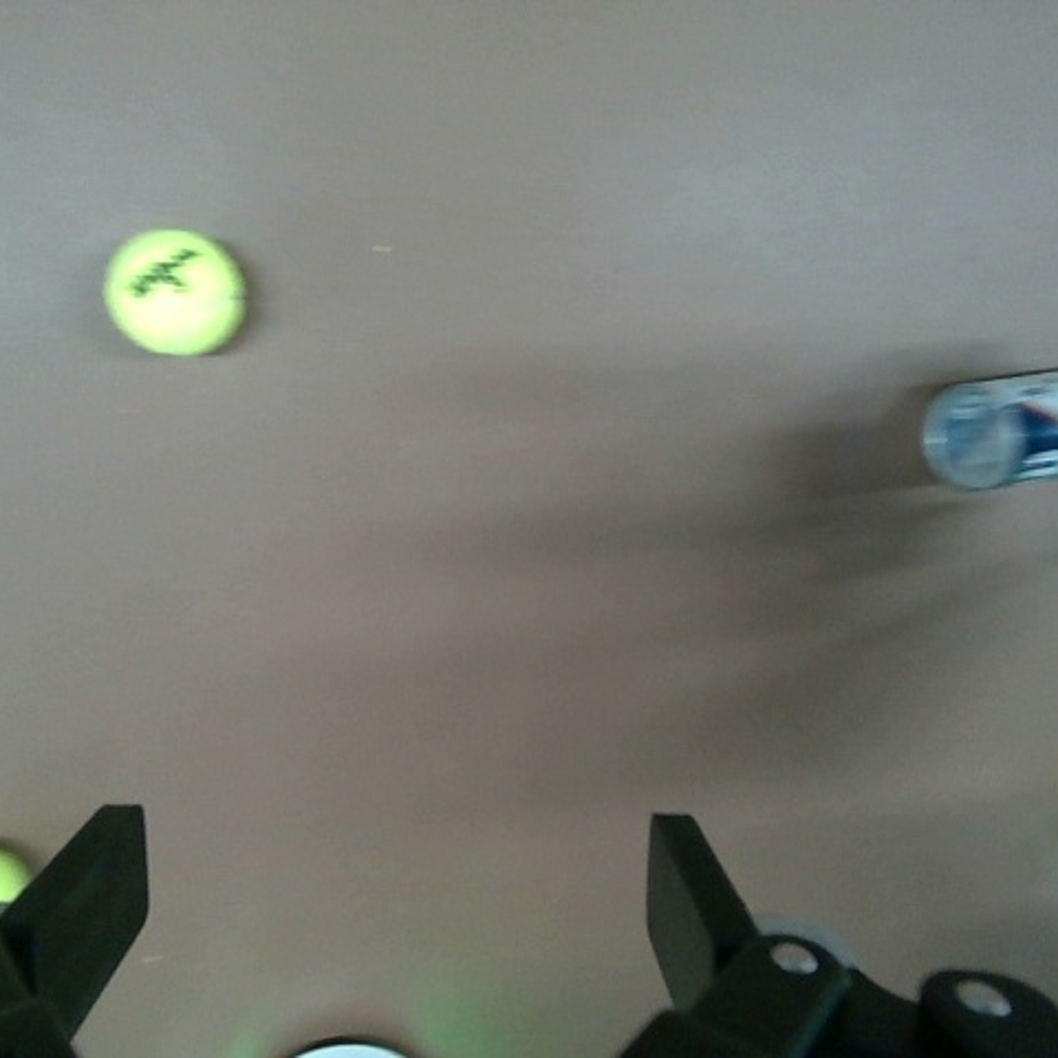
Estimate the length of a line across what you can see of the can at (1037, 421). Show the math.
Actual size: about 7.1 cm
Edge pixels: (1031, 374), (1046, 478)
Apparent size = sqrt((1046 - 1031)^2 + (478 - 374)^2) = 105 px
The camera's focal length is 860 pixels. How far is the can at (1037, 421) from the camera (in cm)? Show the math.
Depth = focal length * actual size / apparent size = 860 * 7.1 / 105 = 58.2 cm
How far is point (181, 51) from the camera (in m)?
0.476
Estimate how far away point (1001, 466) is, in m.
0.558
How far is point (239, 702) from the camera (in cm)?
58.3
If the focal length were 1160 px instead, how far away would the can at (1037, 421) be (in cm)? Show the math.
Depth = focal length * actual size / apparent size = 1160 * 7.1 / 105 = 78.4 cm
